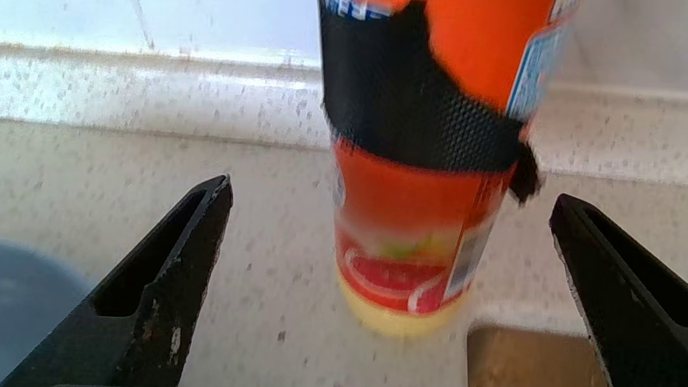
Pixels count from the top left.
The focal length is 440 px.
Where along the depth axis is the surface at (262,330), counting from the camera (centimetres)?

approx. 16.6 cm

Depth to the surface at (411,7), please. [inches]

approx. 3.0 in

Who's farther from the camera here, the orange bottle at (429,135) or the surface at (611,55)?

the surface at (611,55)

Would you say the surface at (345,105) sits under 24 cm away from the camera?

yep

